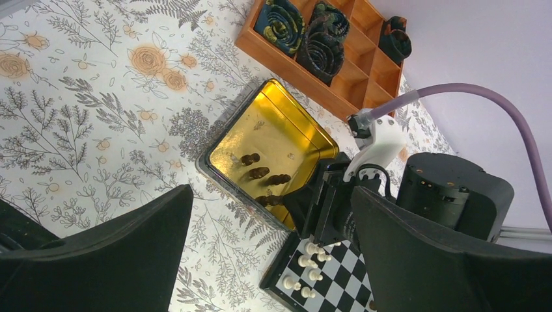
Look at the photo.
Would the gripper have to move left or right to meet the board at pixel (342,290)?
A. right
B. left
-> A
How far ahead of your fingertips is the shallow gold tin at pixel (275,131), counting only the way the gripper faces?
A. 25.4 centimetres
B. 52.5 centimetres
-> A
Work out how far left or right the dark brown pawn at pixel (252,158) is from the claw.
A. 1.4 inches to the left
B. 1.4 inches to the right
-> A
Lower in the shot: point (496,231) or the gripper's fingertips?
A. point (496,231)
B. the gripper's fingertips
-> A
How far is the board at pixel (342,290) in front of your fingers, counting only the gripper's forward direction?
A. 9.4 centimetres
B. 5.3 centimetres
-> B
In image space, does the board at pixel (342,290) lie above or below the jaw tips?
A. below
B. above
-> A
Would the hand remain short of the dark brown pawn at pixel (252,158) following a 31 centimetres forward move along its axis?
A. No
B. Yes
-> A
